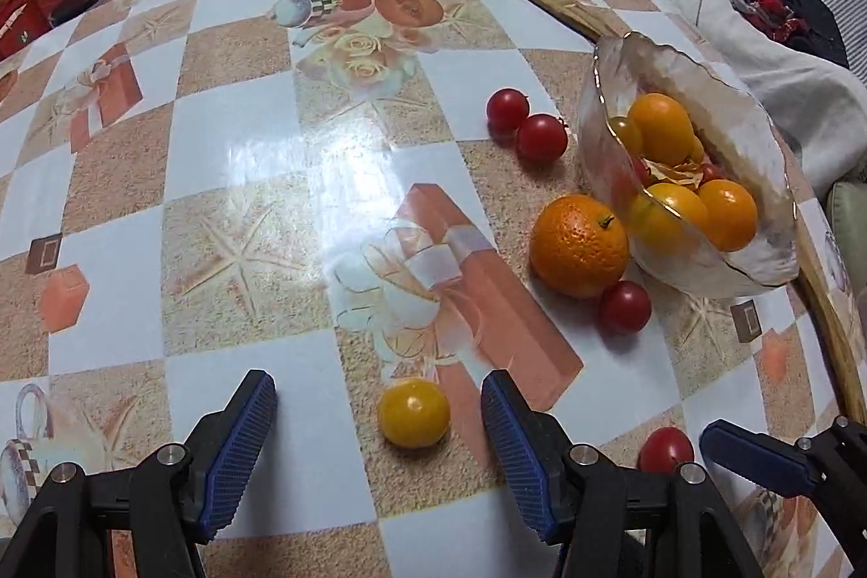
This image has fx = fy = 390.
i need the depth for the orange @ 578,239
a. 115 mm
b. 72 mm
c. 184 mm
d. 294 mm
a. 115 mm
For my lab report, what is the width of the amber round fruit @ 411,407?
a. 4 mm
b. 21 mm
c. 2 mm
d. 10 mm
b. 21 mm
